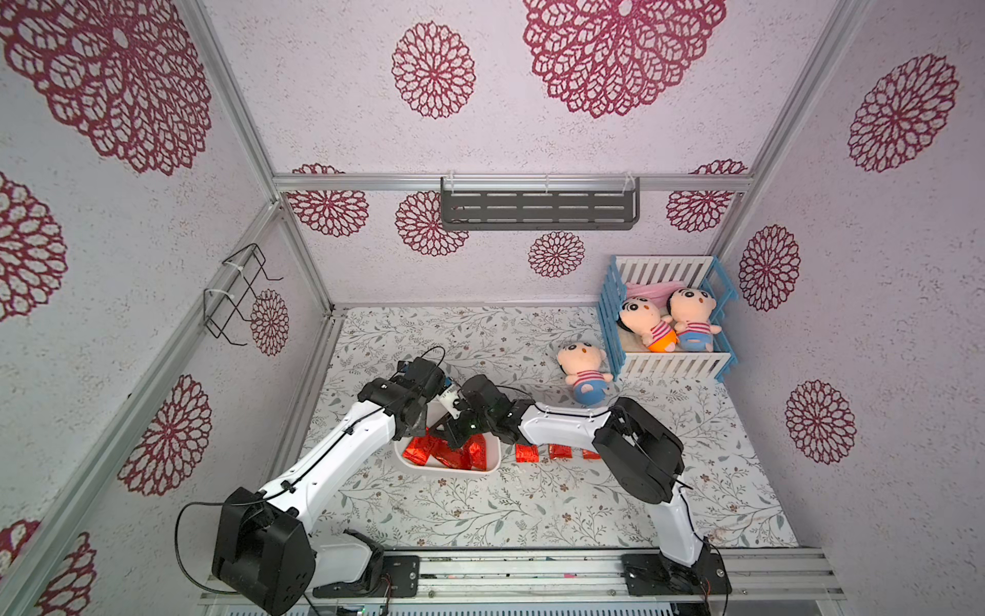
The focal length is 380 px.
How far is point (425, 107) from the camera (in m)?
0.836
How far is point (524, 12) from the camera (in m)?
0.714
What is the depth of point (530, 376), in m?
1.068
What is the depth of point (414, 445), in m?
0.847
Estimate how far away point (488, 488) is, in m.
0.873
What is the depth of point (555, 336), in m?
1.167
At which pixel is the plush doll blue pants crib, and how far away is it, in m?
(693, 308), 1.017 m
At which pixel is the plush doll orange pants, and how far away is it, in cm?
(641, 315), 103.5 cm
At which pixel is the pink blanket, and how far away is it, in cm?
(661, 293), 112.2 cm
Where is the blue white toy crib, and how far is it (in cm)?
(661, 318), 104.6 cm
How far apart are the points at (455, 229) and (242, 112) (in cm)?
53.6
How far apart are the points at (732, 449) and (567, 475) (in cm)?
41.7
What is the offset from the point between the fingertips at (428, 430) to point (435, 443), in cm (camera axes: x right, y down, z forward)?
1.9, 2.4, -1.4
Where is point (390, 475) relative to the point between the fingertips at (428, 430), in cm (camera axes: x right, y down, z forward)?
-9.2, 10.7, 1.3
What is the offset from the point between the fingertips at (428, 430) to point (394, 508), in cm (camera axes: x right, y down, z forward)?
-7.0, 16.6, -3.1
